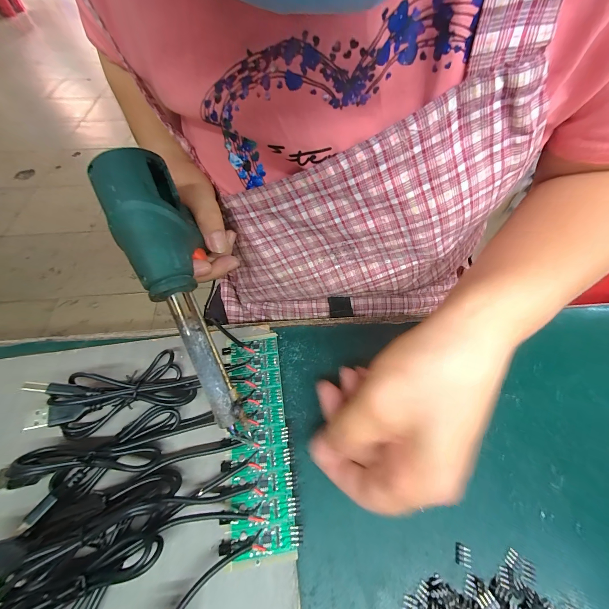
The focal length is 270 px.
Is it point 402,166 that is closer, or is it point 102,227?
point 402,166

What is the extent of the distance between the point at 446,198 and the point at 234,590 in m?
0.272

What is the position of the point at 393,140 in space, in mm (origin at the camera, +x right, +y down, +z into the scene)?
(55, -102, 165)

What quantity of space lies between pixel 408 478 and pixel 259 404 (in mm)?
108

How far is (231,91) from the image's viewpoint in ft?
0.543

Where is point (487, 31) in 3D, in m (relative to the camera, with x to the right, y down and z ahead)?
(0.086, -0.129, 0.126)

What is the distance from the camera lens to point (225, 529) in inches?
6.27

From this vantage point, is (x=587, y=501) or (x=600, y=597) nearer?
(x=600, y=597)

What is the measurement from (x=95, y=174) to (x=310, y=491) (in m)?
0.233

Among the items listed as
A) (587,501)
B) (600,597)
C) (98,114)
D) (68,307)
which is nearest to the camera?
(600,597)

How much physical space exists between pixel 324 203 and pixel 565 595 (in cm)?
28.6

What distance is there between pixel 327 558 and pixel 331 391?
0.315ft

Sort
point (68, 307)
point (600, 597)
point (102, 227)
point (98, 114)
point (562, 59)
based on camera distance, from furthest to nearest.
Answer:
point (98, 114) > point (102, 227) > point (68, 307) > point (600, 597) > point (562, 59)

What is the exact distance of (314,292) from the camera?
0.275 meters

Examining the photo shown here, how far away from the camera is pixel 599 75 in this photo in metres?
0.138

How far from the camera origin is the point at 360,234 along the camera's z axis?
21.8cm

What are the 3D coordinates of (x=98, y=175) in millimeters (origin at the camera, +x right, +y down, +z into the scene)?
(-113, -71, 146)

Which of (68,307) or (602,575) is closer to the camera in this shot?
(602,575)

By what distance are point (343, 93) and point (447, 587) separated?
293mm

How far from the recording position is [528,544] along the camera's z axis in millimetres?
166

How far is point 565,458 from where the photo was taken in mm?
193

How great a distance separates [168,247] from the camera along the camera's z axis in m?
0.150

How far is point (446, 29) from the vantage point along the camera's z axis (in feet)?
0.418
